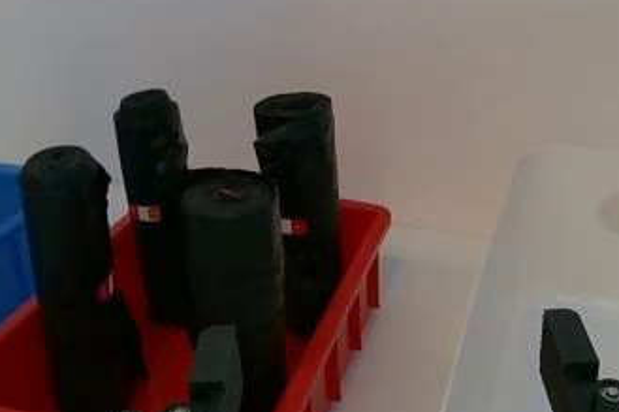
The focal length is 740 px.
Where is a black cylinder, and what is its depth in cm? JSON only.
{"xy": [95, 345], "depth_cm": 39.6}
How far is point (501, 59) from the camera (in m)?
0.550
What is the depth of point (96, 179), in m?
0.374
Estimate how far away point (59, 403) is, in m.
0.410
